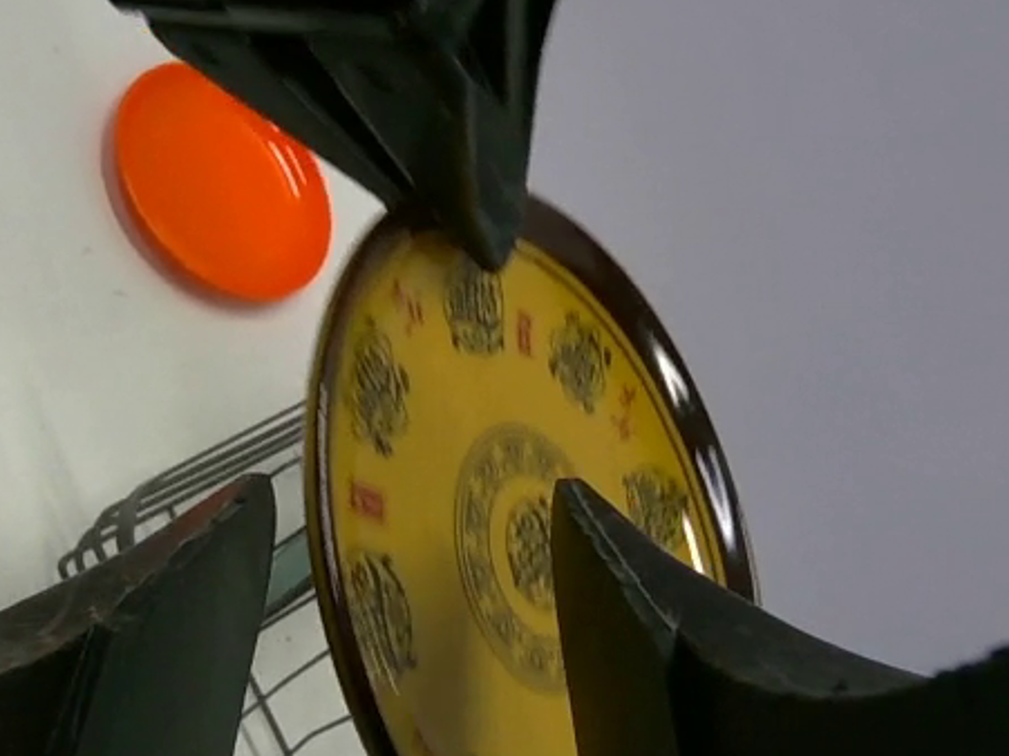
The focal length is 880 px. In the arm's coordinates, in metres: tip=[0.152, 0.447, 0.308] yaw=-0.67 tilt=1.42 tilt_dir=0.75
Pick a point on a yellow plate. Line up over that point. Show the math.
Yellow plate: pixel (470, 390)
Going straight down, the gripper lands at: (405, 498)
Gap right in the picture: about 0.021 m
Gap up in the picture: about 0.030 m
Picture right, in the arm's axes = (cos(yaw), sin(yaw)) = (cos(-0.67), sin(-0.67)) = (0.784, -0.621)
Picture up, in the arm's axes = (-sin(yaw), cos(yaw)) = (0.621, 0.784)
Move = gap right * picture right + gap up * picture up = 0.021 * (0.784, -0.621) + 0.030 * (0.621, 0.784) = (0.035, 0.010) m
Goal = tip + move = (0.152, 0.447) + (0.035, 0.010) = (0.187, 0.457) m
Length of the move = sqrt(0.035^2 + 0.010^2) = 0.036 m
Lined up before the move (within 0.02 m)? 0.036 >= 0.02, so no
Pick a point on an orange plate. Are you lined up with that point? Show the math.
Orange plate: pixel (227, 195)
Going straight down, the gripper lands at: (405, 498)
Gap right in the picture: about 0.104 m (as if seen from straight overhead; perspective puts the point's pixel left of the landing spot)
Gap up in the picture: about 0.291 m
Picture right, in the arm's axes = (cos(yaw), sin(yaw)) = (cos(-0.67), sin(-0.67)) = (0.784, -0.621)
Picture up, in the arm's axes = (-sin(yaw), cos(yaw)) = (0.621, 0.784)
Move = gap right * picture right + gap up * picture up = 0.104 * (0.784, -0.621) + 0.291 * (0.621, 0.784) = (0.262, 0.164) m
Goal = tip + move = (0.152, 0.447) + (0.262, 0.164) = (0.414, 0.611) m
Length of the move = sqrt(0.262^2 + 0.164^2) = 0.309 m
Lined up (within 0.02 m)? 0.309 >= 0.02, so no
